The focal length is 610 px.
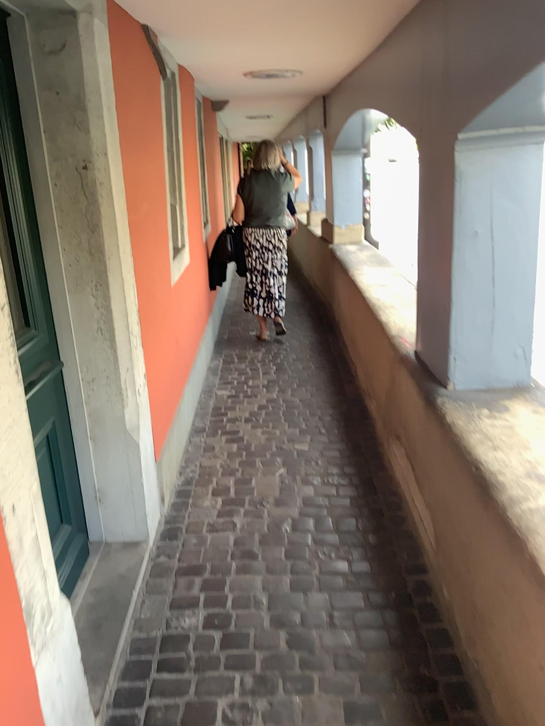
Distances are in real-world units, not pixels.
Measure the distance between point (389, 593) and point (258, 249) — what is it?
336 cm

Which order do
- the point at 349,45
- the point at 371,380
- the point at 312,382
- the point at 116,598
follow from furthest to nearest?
1. the point at 312,382
2. the point at 371,380
3. the point at 349,45
4. the point at 116,598

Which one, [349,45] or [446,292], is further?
[349,45]

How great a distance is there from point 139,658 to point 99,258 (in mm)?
1286

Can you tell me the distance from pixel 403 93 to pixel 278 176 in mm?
2399

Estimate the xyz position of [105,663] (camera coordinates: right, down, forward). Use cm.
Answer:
(-50, 92, 181)

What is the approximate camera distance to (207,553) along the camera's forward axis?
7.82 feet

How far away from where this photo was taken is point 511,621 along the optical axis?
1.40 metres

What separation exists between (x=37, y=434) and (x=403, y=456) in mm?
1512

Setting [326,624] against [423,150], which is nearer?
[326,624]

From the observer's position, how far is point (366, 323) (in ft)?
11.8

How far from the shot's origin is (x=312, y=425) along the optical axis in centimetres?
356

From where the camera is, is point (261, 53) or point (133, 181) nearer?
point (133, 181)

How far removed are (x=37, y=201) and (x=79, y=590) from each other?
130 centimetres

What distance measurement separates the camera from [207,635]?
76.8 inches

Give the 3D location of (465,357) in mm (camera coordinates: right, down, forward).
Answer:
(674, 8, 2102)

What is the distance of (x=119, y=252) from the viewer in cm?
207

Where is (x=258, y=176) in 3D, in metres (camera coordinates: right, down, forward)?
(-0.10, -1.43, 4.82)

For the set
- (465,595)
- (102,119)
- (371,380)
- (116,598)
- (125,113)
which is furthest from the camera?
(371,380)

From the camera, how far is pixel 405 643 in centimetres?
188

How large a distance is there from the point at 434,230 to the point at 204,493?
1561 mm

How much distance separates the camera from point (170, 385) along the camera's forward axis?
2803 mm

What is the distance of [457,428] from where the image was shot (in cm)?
192
